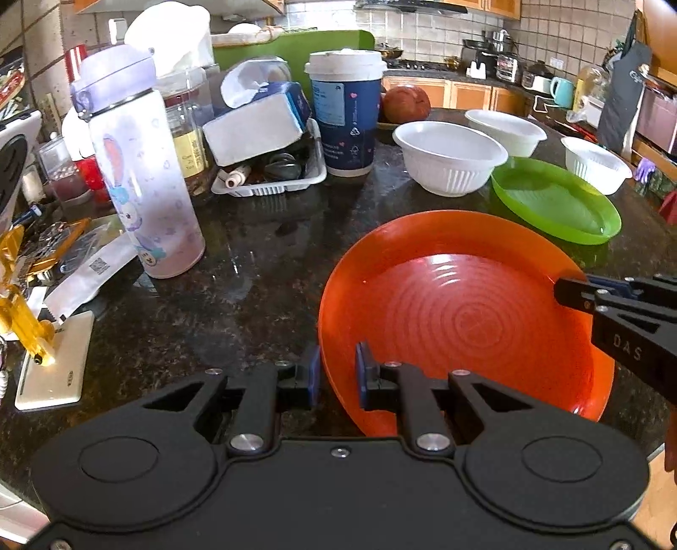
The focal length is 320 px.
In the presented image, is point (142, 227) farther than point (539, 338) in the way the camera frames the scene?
Yes

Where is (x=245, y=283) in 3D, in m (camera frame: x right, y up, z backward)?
(-0.079, -0.007, -0.250)

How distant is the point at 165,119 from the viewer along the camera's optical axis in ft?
0.648

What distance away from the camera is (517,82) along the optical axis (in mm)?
2149

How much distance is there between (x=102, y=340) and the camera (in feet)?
0.669

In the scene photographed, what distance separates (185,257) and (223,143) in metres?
0.149

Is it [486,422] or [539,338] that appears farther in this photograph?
[539,338]

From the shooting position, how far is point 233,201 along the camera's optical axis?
0.349 metres

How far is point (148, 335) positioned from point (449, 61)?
11.605 feet

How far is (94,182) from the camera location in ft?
1.122

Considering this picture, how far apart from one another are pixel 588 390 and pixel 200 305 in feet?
0.930

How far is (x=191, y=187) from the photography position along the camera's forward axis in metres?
0.337

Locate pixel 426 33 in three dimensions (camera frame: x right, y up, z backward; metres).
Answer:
(0.858, 2.457, -2.435)

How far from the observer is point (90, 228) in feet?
0.972

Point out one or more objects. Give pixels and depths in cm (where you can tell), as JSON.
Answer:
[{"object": "gold stand", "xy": [47, 363]}, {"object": "orange plate", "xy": [461, 313], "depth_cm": 19.2}, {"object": "lilac bottle", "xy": [139, 177], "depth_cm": 19.4}, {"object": "blue paper cup", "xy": [346, 118], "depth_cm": 32.4}]

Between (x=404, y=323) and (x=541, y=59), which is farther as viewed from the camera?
(x=541, y=59)

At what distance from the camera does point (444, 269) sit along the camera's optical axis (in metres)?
0.217

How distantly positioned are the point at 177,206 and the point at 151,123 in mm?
76
